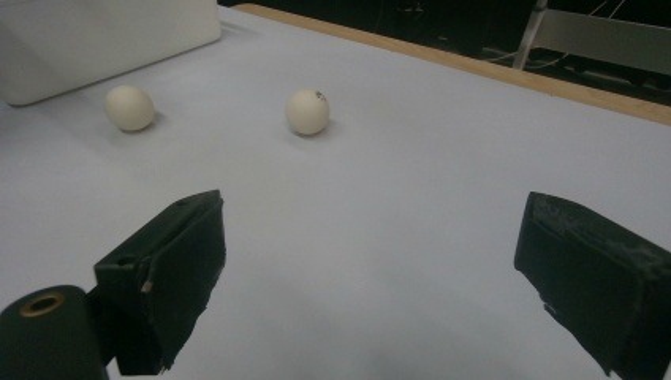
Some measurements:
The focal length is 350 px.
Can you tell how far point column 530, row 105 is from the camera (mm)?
Around 357 mm.
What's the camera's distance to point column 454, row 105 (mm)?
Around 357 mm.
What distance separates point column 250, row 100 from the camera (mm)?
Around 363 mm.
